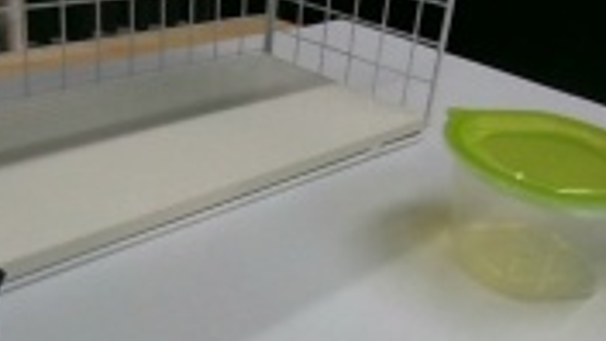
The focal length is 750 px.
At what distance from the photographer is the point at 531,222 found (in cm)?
33.5

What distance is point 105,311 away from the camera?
301 millimetres

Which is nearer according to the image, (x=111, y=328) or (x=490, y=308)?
(x=111, y=328)

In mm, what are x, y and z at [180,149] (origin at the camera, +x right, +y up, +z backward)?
(-68, 11, -418)

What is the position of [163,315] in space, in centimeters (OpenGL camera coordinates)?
(-5.8, -6.0, -30.4)

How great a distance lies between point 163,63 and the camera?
567 millimetres

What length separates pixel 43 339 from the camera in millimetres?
280

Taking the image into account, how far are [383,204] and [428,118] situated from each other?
4.54 inches

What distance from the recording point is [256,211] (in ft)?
1.290

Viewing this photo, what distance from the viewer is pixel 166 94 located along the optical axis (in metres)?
0.490

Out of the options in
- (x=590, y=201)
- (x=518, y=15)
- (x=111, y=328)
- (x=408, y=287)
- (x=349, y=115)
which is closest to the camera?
(x=111, y=328)

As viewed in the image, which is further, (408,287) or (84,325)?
(408,287)

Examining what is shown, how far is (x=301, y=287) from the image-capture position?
334mm

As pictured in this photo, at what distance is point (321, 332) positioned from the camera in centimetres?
30.6

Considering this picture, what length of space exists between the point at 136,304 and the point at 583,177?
213 millimetres

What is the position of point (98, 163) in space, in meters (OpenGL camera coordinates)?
(-0.106, 0.003, -0.387)

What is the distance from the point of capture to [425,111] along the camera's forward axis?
0.514 metres

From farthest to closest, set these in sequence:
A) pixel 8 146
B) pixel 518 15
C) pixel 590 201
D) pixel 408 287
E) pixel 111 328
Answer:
1. pixel 518 15
2. pixel 8 146
3. pixel 408 287
4. pixel 590 201
5. pixel 111 328

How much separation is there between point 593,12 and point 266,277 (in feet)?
1.917

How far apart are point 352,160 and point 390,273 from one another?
0.122 m

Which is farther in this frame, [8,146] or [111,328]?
[8,146]

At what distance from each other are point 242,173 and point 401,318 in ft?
0.408

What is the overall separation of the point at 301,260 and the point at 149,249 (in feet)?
0.235
